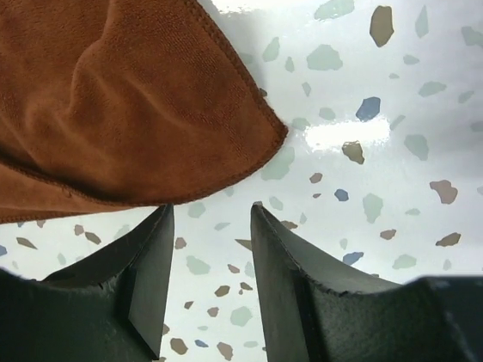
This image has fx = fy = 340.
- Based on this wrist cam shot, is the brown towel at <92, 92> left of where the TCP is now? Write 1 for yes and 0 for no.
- 1
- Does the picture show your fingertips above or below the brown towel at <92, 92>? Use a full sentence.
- In the picture, the fingertips are below the brown towel at <92, 92>.
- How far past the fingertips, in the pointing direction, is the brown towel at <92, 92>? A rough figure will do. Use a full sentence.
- The remaining forward travel before the fingers are even with the brown towel at <92, 92> is 8 centimeters.
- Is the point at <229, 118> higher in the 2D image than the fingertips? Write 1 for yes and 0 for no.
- 1.
